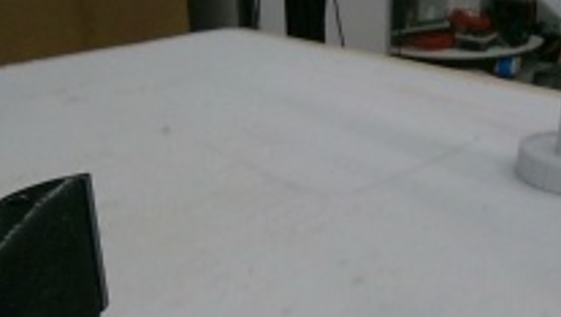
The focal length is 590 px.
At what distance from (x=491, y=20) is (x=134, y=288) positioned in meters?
3.221

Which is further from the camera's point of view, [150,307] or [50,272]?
[150,307]

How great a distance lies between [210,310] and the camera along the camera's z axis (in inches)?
8.66

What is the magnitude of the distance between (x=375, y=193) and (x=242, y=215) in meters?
0.069

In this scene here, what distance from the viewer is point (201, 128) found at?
0.410m

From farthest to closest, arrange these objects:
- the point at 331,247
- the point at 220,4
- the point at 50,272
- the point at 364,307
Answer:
the point at 220,4 → the point at 331,247 → the point at 364,307 → the point at 50,272

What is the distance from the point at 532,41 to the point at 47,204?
131.52 inches

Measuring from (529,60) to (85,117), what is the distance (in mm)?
2963

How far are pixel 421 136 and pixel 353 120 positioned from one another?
0.177ft

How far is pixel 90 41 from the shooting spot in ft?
6.466

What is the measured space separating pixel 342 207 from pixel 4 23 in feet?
5.993

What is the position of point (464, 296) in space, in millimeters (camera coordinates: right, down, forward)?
(69, 52, 215)

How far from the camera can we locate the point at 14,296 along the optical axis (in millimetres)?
68

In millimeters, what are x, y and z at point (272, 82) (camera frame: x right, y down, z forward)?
(-6, -65, 508)

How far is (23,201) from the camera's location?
79 mm

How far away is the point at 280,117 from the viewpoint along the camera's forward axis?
41.9 centimetres

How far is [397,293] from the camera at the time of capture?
0.221 metres

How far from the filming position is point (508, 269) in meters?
0.229

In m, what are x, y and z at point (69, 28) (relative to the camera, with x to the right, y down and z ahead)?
(-0.666, -0.411, 1.922)

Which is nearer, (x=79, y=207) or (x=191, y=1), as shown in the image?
(x=79, y=207)

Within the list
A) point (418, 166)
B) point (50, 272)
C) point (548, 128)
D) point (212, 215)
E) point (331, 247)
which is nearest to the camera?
point (50, 272)

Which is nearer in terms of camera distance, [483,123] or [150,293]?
[150,293]

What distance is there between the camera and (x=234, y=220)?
11.10 inches
